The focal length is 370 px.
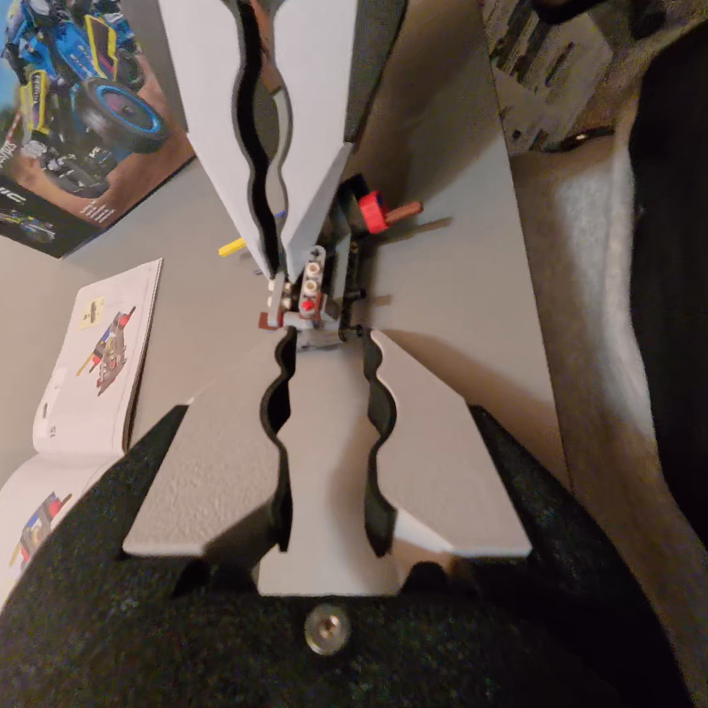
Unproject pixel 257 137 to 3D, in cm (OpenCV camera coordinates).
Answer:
(-3.9, -8.4, 14.8)

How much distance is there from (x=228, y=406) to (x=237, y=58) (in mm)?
112

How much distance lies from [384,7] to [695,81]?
0.364ft

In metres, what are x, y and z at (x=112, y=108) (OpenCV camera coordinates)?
(-0.151, -0.152, 0.230)

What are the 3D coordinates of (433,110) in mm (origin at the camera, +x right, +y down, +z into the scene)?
(37, -116, 189)

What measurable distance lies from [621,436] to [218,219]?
0.814 ft

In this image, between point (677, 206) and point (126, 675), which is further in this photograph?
point (677, 206)

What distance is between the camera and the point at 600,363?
180 mm

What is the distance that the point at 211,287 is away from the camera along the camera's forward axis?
0.23 m

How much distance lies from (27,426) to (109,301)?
0.397 ft

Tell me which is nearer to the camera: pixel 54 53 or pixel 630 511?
pixel 630 511

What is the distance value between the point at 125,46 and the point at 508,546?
29.1cm

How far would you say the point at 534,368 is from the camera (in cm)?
13.5

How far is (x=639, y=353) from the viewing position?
6.32 inches

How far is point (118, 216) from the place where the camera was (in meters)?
0.30

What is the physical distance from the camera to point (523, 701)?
43 mm

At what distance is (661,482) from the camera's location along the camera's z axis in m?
0.15

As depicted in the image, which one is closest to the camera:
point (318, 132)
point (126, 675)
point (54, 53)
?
point (126, 675)

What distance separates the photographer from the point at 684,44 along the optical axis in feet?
0.50

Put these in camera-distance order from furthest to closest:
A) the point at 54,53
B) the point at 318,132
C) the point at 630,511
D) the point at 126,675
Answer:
1. the point at 54,53
2. the point at 630,511
3. the point at 318,132
4. the point at 126,675

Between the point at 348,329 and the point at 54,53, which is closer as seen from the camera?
the point at 348,329

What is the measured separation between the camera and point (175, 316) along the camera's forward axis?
23.3 cm

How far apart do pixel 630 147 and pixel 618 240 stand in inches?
1.69
